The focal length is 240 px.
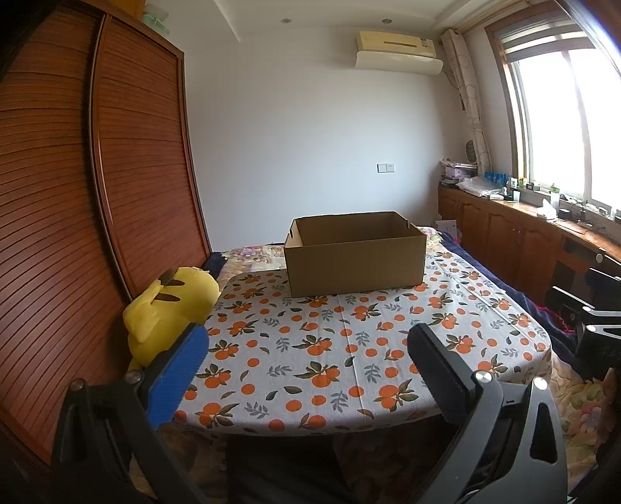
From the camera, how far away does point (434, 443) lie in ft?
1.188

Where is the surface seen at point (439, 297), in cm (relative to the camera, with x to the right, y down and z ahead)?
(28.7, 8.8, 45.9)

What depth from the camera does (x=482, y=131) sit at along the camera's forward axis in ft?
5.081

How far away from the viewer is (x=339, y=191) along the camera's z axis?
87.49 inches

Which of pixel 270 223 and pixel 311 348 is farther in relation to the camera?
pixel 270 223

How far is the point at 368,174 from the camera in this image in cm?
215.6

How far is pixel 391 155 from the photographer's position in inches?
81.84

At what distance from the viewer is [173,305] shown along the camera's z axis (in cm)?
64.3

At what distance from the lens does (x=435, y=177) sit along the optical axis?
2.145m

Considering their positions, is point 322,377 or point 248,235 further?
point 248,235

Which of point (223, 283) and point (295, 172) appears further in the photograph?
point (295, 172)

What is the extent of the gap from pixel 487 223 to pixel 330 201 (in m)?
1.459

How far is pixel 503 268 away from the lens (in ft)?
4.362

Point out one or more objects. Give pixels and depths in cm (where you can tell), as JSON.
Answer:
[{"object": "yellow plush toy", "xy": [167, 310], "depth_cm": 61.5}, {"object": "open brown cardboard box", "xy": [353, 255], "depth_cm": 48.3}, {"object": "orange-fruit cloth", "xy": [330, 349], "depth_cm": 37.3}, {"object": "wooden louvred wardrobe", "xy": [97, 193]}]

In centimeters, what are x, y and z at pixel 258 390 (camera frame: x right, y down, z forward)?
(-7.2, 19.4, 30.4)

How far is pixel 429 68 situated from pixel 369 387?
2596mm

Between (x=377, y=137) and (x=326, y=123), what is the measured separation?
0.502m

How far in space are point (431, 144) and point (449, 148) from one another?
23.9 cm
